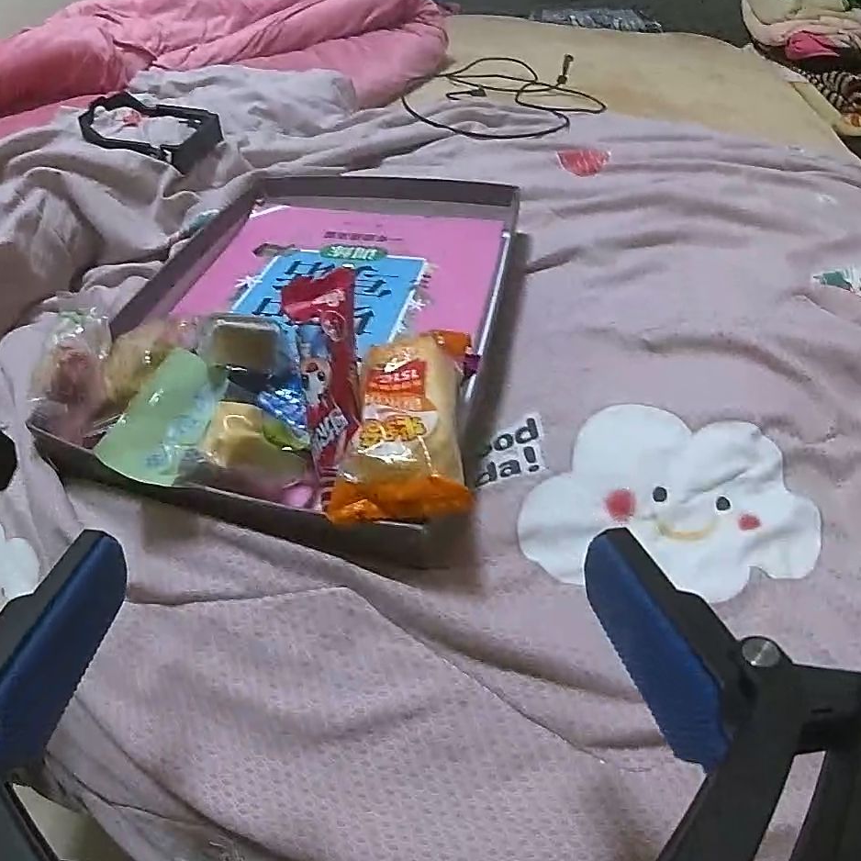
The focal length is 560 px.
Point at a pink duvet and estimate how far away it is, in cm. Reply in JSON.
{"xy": [383, 39], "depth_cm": 89.4}
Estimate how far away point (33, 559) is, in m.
0.247
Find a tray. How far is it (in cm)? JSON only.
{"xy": [459, 225], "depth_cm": 41.6}
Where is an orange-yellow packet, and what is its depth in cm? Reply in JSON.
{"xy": [403, 461], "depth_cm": 20.1}
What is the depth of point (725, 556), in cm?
19.6
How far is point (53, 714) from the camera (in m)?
0.068
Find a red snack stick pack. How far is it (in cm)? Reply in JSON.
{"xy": [321, 304], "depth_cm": 23.5}
